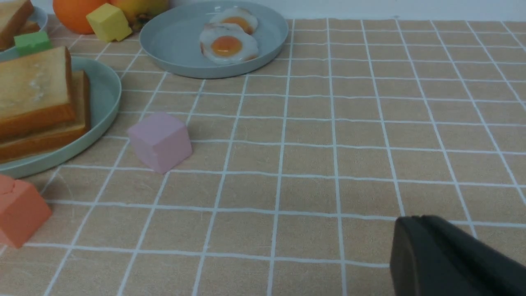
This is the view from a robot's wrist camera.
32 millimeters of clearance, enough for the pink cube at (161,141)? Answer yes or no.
No.
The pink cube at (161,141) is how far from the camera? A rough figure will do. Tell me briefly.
The distance from the camera to the pink cube at (161,141) is 0.30 meters.
